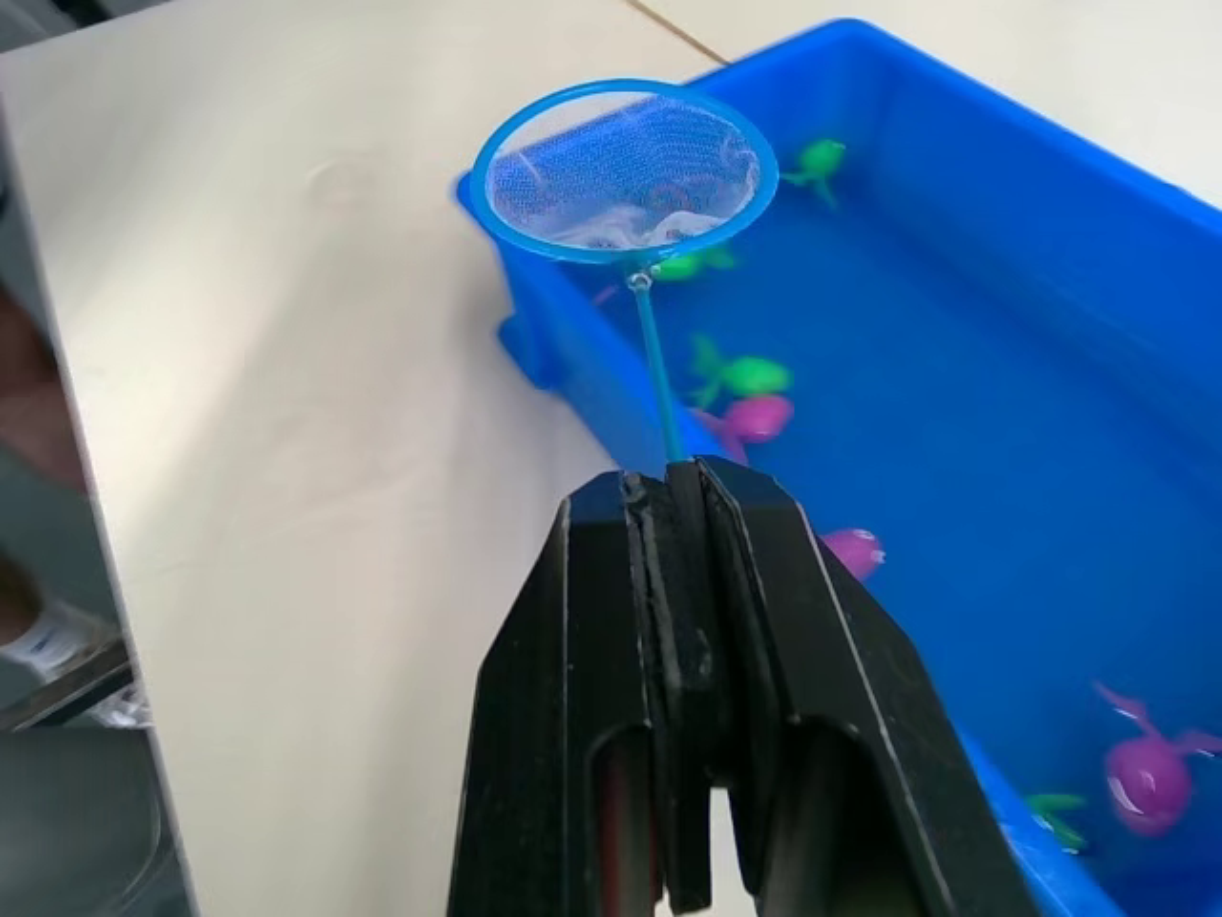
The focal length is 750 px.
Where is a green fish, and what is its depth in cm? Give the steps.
Pixel: (749, 377)
Endpoints: (696, 373), (785, 367)
Size in pixels = √((785 - 696)² + (373 - 367)²) = 89 px
True size ≈ 3.2 cm
Depth = focal length · true size / size in pixels = 750 · 3.2 / 89 = 27.0 cm
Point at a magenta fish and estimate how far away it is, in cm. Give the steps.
Pixel: (854, 545)
Endpoints: (841, 530), (874, 567)
Size in pixels = √((874 - 841)² + (567 - 530)²) = 50 px
True size ≈ 1.4 cm
Depth = focal length · true size / size in pixels = 750 · 1.4 / 50 = 21.0 cm
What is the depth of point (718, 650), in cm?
6.6
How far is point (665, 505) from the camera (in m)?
0.079
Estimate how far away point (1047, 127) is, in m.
0.248
